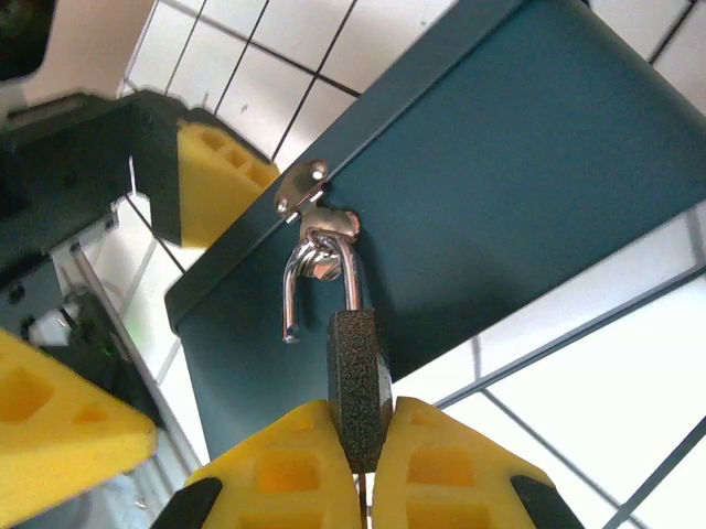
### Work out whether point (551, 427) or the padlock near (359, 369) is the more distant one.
Point (551, 427), it's more distant.

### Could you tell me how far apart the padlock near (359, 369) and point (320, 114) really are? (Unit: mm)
Around 270 mm, point to point.

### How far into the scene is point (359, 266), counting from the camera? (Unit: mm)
The depth is 113 mm.

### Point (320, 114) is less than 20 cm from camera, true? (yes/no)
no

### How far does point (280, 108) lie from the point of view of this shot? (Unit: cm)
Approximately 33.9 cm.

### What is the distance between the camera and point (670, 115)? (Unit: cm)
Looks like 8.0 cm.

